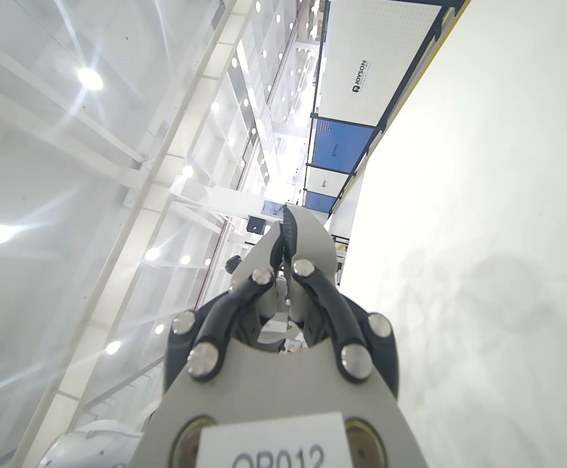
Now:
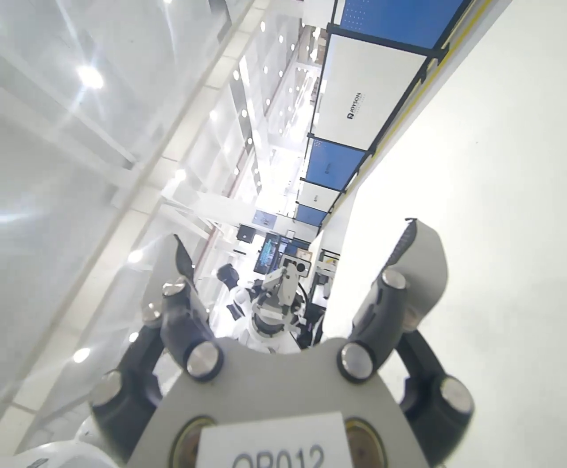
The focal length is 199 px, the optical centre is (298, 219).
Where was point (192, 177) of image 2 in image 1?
[199, 173]
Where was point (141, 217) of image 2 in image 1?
[154, 215]
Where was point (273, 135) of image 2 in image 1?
[277, 123]
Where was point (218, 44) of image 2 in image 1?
[212, 31]
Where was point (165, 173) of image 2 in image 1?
[173, 171]
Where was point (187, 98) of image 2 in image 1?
[186, 91]
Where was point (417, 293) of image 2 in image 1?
moved
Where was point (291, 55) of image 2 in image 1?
[290, 35]
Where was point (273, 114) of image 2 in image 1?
[275, 101]
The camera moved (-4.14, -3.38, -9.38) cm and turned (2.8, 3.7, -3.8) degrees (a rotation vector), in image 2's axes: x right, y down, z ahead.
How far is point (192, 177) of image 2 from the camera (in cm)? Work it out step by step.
Same point in image 1: (199, 173)
Lens distortion: small
With the camera's turn undone = (199, 173) rotated by (-2.8, -3.7, 3.8) degrees = (187, 175)
Parallax in x = 187 - 192 = -5 px, too small to triangulate
Depth by eye: about 383.3 cm
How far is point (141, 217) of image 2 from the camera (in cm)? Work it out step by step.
Same point in image 1: (154, 215)
Lens distortion: small
With the camera's turn undone = (154, 215) rotated by (-2.8, -3.7, 3.8) degrees = (134, 214)
Parallax in x = 134 - 141 = -7 px, too small to triangulate
Depth by eye: about 301.4 cm
